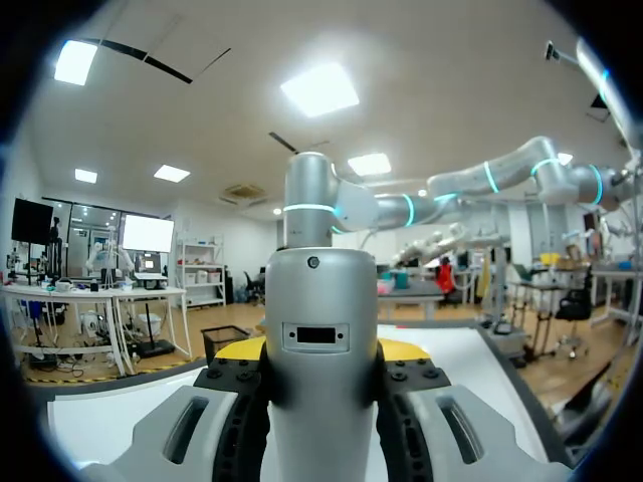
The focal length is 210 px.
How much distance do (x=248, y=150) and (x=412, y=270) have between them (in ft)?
14.125

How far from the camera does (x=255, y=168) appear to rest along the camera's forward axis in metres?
3.255

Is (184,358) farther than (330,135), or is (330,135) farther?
(330,135)

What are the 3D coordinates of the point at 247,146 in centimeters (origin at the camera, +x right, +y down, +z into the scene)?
(-109.5, -142.5, 257.5)

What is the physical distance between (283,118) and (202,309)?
4.043 m

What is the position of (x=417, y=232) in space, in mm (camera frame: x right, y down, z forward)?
(2257, -395, 4939)

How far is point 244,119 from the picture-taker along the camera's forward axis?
201.7 cm

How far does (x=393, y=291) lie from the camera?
1.743 meters

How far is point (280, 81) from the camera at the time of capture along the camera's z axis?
1.513 m

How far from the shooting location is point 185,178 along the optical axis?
3225 millimetres

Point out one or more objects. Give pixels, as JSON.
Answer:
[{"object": "probe", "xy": [314, 340]}]

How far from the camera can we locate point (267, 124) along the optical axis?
7.089ft

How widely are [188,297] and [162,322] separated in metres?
1.981

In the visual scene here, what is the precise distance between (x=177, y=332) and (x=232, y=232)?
342.4 centimetres

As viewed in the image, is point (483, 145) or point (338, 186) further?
point (483, 145)

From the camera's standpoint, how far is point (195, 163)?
109.23 inches

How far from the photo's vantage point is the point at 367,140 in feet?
8.442

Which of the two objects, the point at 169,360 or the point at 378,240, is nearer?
the point at 169,360
